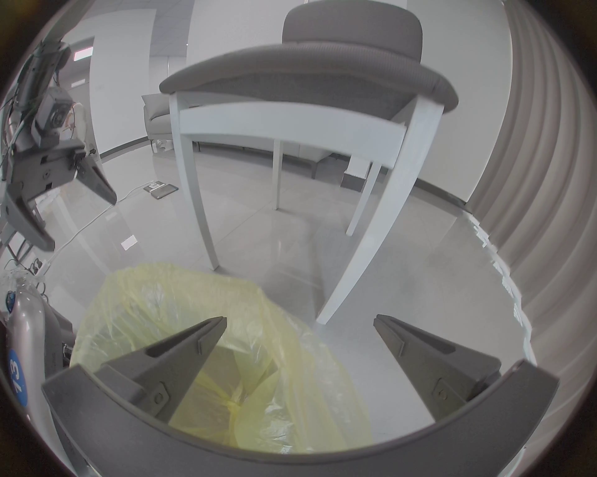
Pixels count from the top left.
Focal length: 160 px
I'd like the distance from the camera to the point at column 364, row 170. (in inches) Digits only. 35.1
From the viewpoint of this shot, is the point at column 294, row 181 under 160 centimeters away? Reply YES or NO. YES
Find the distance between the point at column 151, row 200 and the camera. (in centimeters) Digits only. 65.8
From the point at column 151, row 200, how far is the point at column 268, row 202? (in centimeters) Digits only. 64.7
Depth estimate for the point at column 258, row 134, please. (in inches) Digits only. 6.4
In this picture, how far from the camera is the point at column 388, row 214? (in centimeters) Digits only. 15.9
